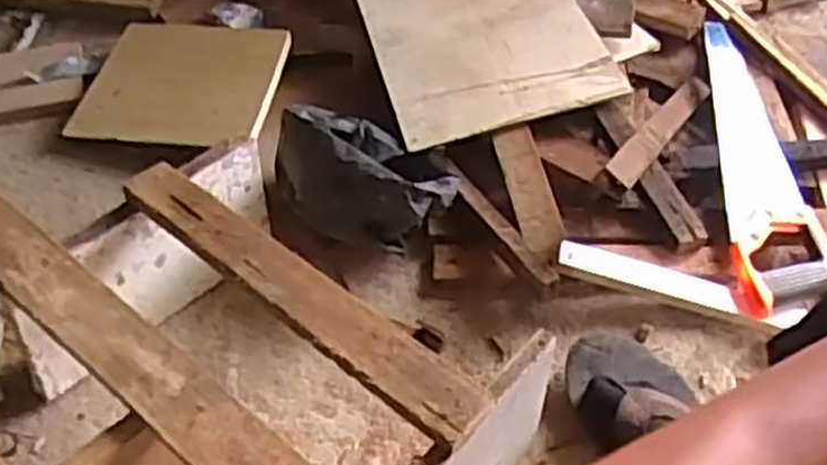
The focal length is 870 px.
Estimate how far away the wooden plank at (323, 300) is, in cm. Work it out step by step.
Edges: (129, 181), (472, 424)
True size ~ 32.5 cm
Size in pixels = sqrt((472 - 129)**2 + (424 - 181)**2) = 420 px
Depth = focal length * true size / size in pixels = 870 * 32.5 / 420 = 67.3 cm
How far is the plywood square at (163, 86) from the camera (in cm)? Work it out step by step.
Edges: (63, 136), (290, 35)
True size ~ 30.2 cm
Size in pixels = sqrt((290 - 63)**2 + (136 - 35)**2) = 248 px
Depth = focal length * true size / size in pixels = 870 * 30.2 / 248 = 105.9 cm
